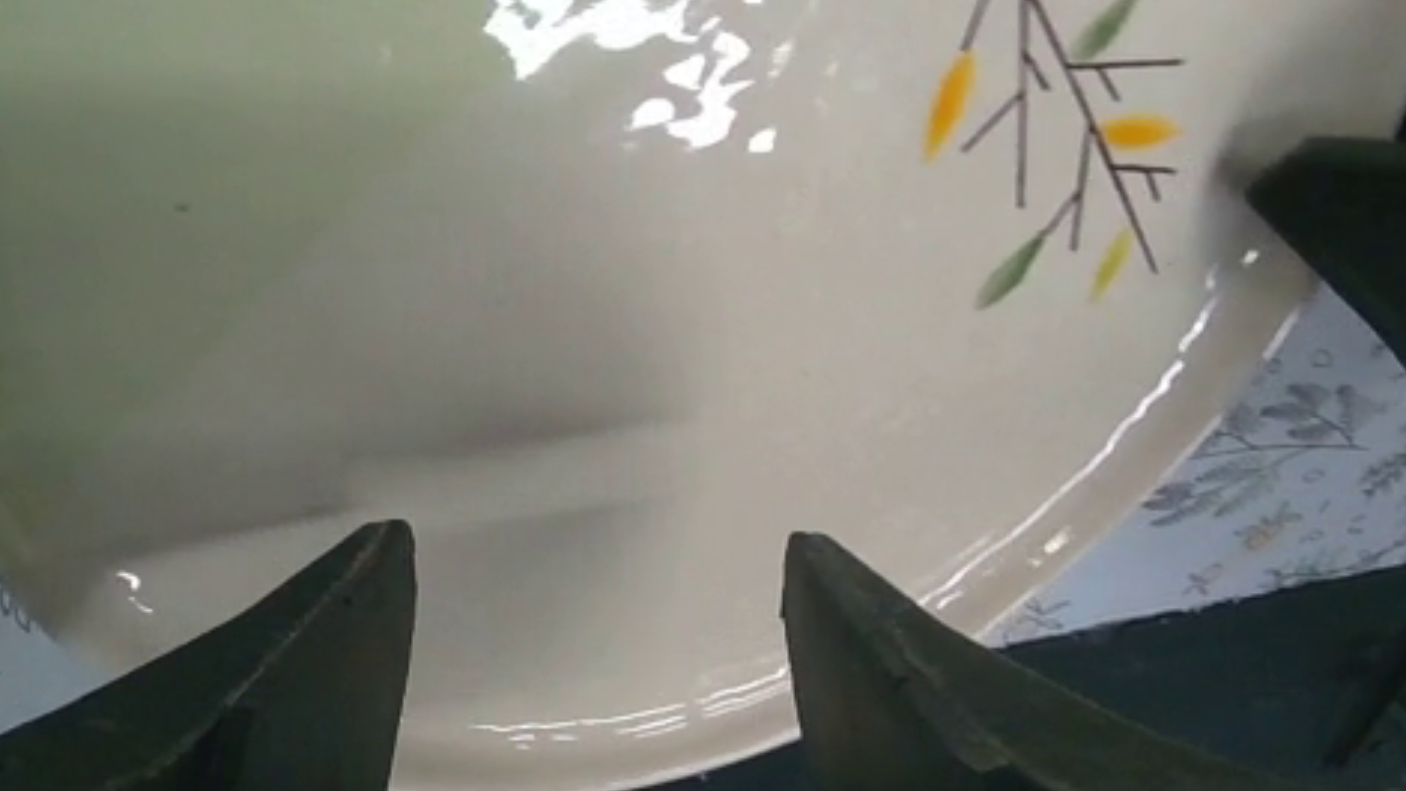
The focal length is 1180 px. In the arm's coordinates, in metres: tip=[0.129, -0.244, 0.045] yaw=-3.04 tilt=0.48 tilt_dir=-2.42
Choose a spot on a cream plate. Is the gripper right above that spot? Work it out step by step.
Cream plate: pixel (625, 135)
Spot straight below the gripper: (527, 446)
Gap right in the picture ~ 0.015 m
Gap up in the picture ~ 0.045 m
Picture right, in the arm's axes = (cos(yaw), sin(yaw)) = (cos(-3.04), sin(-3.04)) = (-0.995, -0.101)
Picture up, in the arm's axes = (-sin(yaw), cos(yaw)) = (0.101, -0.995)
Move = gap right * picture right + gap up * picture up = 0.015 * (-0.995, -0.101) + 0.045 * (0.101, -0.995) = (-0.010, -0.046) m
New position = tip + move = (0.129, -0.244) + (-0.010, -0.046) = (0.119, -0.290) m
Distance to move = sqrt((-0.010)**2 + (-0.046)**2) = 0.047 m
Lined up (within 0.02 m)? 0.047 >= 0.02, so no
